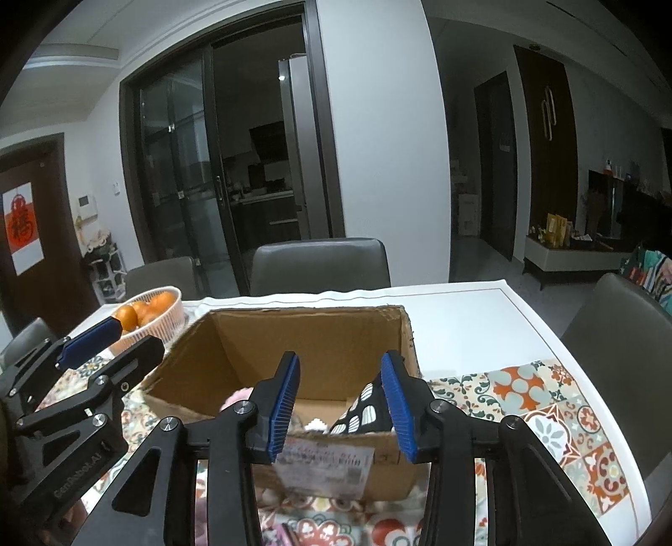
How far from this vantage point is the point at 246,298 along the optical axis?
2.145 ft

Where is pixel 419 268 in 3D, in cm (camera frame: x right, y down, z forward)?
(46.4, -12.1, 146.4)

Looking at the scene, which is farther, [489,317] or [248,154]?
[248,154]

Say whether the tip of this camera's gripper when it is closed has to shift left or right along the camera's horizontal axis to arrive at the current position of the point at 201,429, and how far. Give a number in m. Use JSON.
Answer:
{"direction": "left", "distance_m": 0.047}

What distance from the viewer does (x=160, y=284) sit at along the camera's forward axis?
0.722 metres

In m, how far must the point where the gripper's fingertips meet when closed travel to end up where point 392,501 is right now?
0.202

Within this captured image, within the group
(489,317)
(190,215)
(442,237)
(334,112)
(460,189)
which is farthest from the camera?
(460,189)

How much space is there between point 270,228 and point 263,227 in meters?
0.103

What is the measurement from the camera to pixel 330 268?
2.159 feet

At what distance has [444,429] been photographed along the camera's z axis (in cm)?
6.6

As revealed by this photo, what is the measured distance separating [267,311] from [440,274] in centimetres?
137.3

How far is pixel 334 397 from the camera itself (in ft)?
1.067

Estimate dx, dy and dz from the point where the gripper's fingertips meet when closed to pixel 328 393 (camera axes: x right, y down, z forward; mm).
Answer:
(-16, 101, 194)

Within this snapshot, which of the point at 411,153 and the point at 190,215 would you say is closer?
the point at 411,153

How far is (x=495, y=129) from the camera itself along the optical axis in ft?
7.251

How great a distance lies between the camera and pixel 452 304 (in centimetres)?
52.2

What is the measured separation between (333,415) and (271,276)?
0.464 meters

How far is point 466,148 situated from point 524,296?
2238 mm

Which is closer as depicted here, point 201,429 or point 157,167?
point 201,429

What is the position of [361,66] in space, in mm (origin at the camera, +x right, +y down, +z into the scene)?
(114, -1159, 973)

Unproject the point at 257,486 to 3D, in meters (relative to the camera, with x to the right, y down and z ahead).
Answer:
(-0.092, 0.220, 0.217)

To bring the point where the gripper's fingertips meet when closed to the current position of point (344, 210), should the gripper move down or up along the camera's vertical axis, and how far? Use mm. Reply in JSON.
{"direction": "up", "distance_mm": 461}

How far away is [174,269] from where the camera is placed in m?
0.727

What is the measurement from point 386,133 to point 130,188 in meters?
1.829

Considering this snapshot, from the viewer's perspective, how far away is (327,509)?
7.77 inches

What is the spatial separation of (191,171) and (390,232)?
136.9cm

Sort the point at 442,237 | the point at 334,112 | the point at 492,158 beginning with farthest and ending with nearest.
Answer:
the point at 492,158 > the point at 442,237 > the point at 334,112
